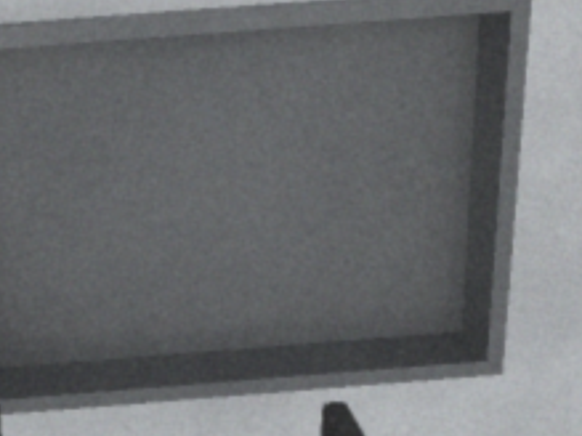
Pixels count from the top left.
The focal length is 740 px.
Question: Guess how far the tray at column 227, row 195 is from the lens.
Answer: around 262mm

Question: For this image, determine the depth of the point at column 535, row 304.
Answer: around 301mm

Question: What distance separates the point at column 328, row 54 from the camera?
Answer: around 253mm

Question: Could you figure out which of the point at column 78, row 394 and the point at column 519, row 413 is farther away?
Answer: the point at column 519, row 413

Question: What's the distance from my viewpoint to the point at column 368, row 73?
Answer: around 257mm

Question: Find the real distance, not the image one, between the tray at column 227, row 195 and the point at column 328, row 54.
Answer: around 59mm

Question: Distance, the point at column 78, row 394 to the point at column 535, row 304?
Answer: around 176mm

